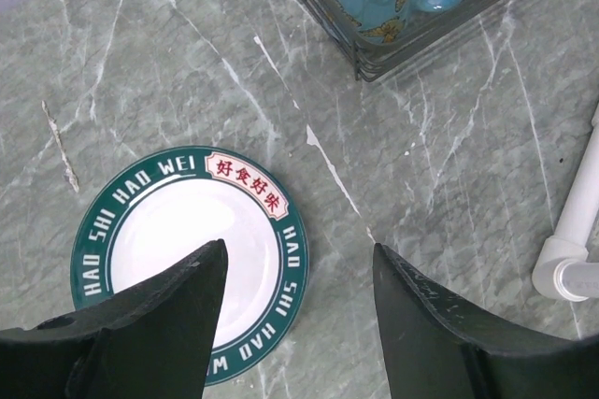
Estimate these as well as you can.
Prompt: After spinning the image a full circle, would the green-rimmed plate at [199, 192] lie left or right of centre?
Response: left

Prompt: Which side of centre would the green-rimmed plate at [199, 192] appear on in a copy of this photo wrongly mirrored left-to-right once, left or right?
Response: right

